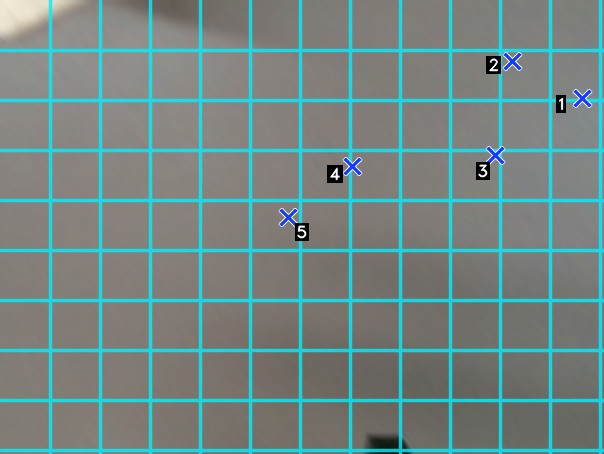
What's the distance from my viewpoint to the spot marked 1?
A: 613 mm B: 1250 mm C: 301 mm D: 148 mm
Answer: A
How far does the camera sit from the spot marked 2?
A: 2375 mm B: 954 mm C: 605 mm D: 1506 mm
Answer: C
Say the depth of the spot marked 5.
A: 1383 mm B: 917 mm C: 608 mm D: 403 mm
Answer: C
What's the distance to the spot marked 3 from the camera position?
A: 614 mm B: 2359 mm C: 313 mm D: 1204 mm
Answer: A
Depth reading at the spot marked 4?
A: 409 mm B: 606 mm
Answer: B
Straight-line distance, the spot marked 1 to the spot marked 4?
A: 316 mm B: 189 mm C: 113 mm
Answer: B
